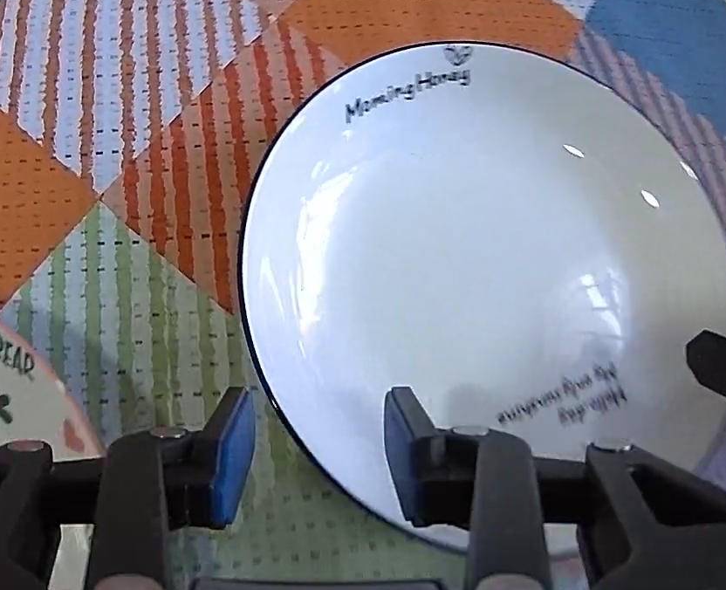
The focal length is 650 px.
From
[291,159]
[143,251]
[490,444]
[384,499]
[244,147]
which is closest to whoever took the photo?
[490,444]

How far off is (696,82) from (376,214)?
227 millimetres

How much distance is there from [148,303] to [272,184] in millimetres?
65

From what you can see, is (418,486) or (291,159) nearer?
(418,486)

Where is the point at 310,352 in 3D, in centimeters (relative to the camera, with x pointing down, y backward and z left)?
(1.8, -20.7, 1.7)

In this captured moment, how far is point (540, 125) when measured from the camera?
252mm

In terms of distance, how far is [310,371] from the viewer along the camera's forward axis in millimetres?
203

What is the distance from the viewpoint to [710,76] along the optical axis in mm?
326

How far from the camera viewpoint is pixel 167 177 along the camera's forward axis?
245 millimetres

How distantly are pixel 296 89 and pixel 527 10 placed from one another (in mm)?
139

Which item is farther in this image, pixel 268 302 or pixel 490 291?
pixel 490 291

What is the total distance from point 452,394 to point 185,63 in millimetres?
178

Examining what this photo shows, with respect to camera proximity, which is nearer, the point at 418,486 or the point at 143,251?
the point at 418,486

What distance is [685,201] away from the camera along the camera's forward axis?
9.46 inches

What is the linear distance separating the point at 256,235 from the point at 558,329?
11.6cm

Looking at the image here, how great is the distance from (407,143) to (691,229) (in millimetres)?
120

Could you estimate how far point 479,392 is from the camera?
0.223m

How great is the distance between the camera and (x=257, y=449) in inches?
8.59

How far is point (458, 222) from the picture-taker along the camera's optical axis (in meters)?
0.236

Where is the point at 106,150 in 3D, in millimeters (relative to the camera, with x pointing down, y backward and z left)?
(-58, -244, 103)

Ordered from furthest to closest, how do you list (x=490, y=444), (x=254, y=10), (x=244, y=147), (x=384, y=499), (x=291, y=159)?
(x=254, y=10)
(x=244, y=147)
(x=291, y=159)
(x=384, y=499)
(x=490, y=444)

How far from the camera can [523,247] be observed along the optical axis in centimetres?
23.9

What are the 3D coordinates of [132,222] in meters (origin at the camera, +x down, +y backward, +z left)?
(-0.027, -0.236, 0.088)
